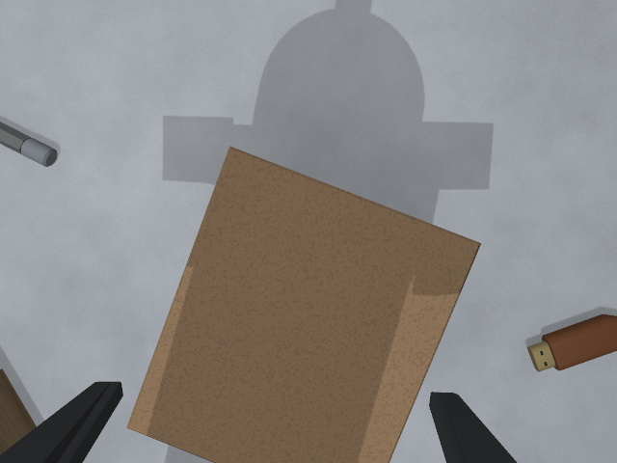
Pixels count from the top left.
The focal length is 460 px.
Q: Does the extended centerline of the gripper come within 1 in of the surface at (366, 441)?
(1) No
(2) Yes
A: 1
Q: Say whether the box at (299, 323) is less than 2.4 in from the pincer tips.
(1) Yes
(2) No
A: 1
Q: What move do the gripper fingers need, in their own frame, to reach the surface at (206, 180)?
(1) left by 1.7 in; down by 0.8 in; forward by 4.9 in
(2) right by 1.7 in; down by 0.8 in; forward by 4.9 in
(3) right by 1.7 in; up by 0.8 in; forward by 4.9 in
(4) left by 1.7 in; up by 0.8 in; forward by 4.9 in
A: 4
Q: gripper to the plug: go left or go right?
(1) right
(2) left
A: 1
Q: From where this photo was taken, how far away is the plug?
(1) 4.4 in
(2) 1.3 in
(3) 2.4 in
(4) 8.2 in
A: 4
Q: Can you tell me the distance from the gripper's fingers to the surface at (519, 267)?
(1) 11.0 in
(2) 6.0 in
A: 2
